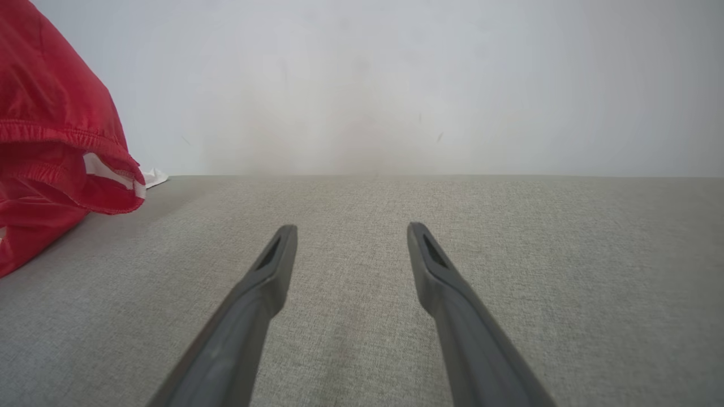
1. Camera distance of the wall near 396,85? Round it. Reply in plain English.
43 cm from the camera.
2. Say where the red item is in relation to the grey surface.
on the grey surface
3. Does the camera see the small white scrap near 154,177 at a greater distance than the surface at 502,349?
Yes.
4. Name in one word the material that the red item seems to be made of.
fabric
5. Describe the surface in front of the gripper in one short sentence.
It is a flat, grey, finely speckled surface that meets a pale wall at the back.
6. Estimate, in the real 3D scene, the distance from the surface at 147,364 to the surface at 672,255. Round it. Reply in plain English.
My estimate is 33 cm.
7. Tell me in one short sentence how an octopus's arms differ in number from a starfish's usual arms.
An octopus has eight arms, while most starfish have five.
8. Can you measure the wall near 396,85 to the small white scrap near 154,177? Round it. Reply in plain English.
Around 41 cm.
